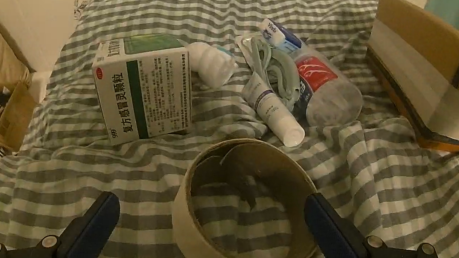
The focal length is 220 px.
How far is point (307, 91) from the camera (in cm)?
18.4
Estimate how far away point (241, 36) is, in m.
0.300
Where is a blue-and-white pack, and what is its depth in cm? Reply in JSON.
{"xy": [278, 32], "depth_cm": 22.8}
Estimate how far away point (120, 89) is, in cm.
15.8
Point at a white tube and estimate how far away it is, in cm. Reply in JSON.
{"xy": [272, 108], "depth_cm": 18.5}
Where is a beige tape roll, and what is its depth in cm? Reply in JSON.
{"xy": [243, 210], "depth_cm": 13.1}
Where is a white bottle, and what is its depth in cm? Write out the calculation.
Location: (214, 63)
Opposite edges: (198, 75), (217, 48)
Apparent size = √((217 - 198)² + (75 - 48)²) = 33 px
Real size ≈ 3.6 cm
Depth = focal length × real size / apparent size = 220 × 3.6 / 33 = 24.0 cm
